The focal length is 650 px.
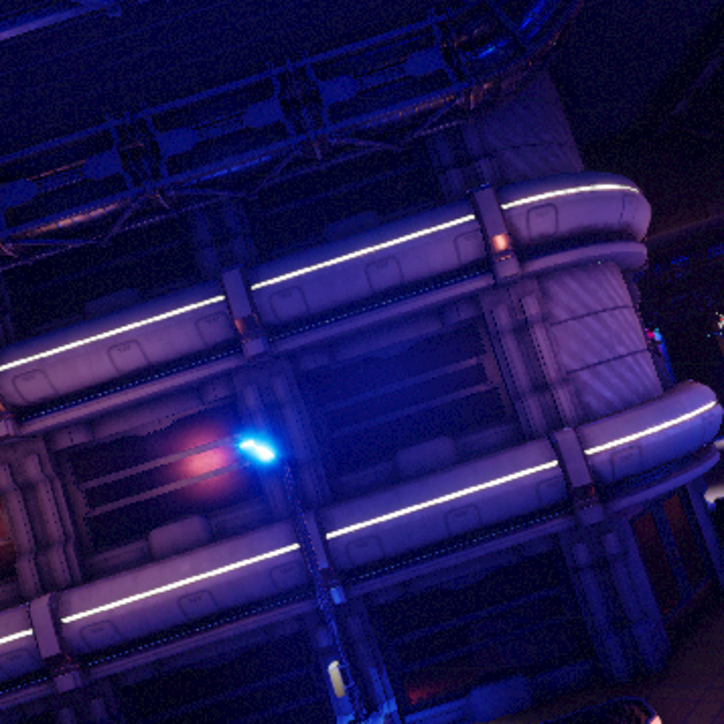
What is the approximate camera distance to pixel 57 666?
1161cm

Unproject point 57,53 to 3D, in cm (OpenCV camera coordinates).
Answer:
(-463, -471, 1058)

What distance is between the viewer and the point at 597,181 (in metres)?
12.4

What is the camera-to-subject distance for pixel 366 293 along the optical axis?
1216 cm

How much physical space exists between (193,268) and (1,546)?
22.1ft

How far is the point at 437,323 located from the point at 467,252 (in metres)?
1.60

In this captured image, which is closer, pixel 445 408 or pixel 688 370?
pixel 445 408

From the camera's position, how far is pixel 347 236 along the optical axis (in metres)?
12.3

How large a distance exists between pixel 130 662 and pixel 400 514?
18.3 ft

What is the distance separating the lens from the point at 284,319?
1225cm

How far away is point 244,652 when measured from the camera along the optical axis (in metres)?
12.5

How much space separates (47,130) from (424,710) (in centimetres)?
1275

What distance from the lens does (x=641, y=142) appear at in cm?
2091

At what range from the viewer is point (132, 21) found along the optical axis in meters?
10.4

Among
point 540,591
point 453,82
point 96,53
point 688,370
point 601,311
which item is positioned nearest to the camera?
point 453,82

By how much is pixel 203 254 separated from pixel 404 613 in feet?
26.3

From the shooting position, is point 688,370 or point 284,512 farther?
point 688,370

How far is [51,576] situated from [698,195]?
20637mm

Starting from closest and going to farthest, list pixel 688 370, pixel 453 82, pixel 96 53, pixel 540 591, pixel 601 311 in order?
pixel 453 82, pixel 96 53, pixel 540 591, pixel 601 311, pixel 688 370

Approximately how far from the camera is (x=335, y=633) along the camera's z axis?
1103cm

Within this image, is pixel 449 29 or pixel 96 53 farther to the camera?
pixel 96 53

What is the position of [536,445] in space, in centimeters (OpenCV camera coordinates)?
(317, 152, 1144)

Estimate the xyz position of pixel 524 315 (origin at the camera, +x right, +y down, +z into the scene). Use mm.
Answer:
(3157, -868, 12360)
